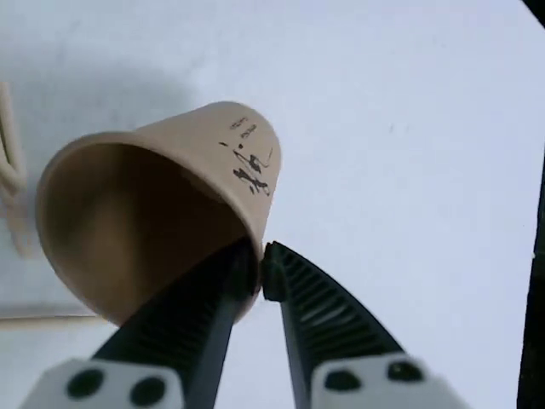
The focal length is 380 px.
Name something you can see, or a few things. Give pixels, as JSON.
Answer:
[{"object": "paper cup", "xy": [154, 204]}]

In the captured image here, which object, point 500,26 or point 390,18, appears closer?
point 390,18

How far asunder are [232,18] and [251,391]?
228mm

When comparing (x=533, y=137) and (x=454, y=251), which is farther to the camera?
(x=533, y=137)

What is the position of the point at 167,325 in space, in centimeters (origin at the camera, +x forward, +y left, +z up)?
(9.4, 2.8, -2.9)

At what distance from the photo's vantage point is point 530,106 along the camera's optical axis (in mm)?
434

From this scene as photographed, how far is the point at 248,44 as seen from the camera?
0.793 ft

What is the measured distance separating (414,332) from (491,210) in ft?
0.522

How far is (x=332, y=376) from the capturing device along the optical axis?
0.252ft

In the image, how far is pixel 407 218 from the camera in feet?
1.054

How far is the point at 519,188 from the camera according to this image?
1.374 feet

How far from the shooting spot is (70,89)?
18.6cm

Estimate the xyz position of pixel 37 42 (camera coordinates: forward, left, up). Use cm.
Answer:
(17.8, 11.3, 7.6)

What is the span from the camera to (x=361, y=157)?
29.5cm

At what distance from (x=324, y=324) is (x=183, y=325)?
0.035m

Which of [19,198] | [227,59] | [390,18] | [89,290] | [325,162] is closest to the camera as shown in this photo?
[89,290]

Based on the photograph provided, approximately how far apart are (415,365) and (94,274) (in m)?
0.114

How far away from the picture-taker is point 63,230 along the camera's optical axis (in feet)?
0.440
